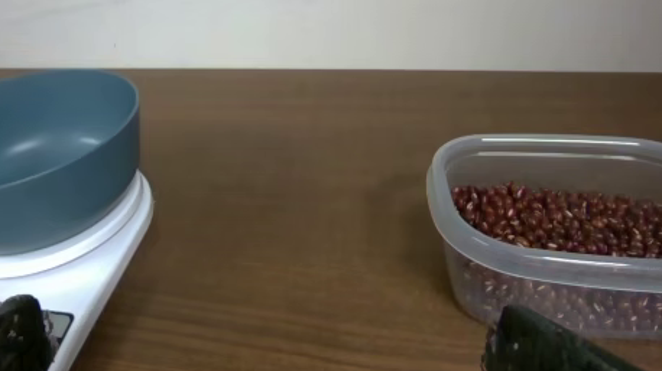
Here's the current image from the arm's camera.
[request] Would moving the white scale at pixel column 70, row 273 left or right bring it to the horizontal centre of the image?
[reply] right
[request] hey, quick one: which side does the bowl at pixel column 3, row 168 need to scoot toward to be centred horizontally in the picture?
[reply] right
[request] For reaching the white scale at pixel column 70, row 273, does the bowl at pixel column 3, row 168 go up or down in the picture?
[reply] down
